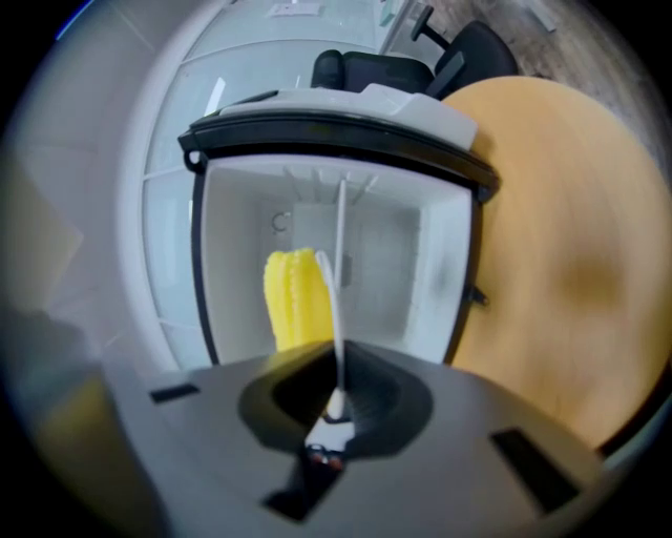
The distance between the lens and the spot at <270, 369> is 61 mm.
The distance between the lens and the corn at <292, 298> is 111 mm.
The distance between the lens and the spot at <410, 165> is 188 mm.
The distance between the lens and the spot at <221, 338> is 203 mm.
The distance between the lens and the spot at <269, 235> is 372 mm.
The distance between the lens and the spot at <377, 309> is 436 mm.
